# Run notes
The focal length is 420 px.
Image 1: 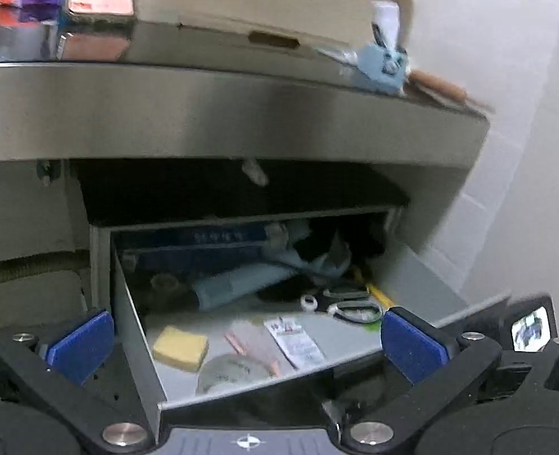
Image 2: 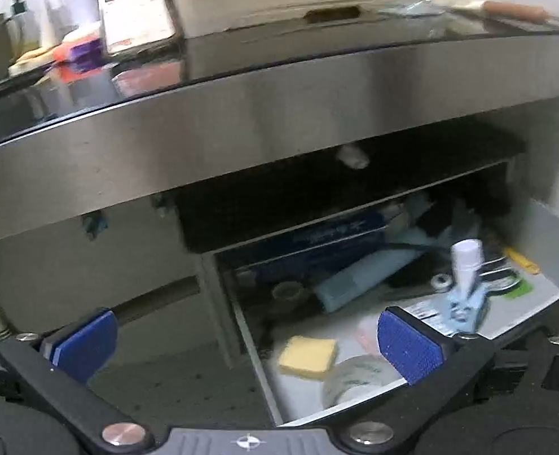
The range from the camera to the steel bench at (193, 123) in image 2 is 27 centimeters.
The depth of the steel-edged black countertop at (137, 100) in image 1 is 27 centimeters.
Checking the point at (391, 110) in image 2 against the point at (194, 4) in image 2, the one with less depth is the point at (391, 110) in image 2.
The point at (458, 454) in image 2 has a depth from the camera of 5 centimeters.
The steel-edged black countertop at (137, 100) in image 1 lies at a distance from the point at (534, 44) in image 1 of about 47 centimeters.
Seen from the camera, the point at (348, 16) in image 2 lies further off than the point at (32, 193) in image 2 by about 19 centimeters.
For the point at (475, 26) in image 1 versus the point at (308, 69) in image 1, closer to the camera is the point at (308, 69) in image 1.
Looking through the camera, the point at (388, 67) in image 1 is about 43 centimeters away.
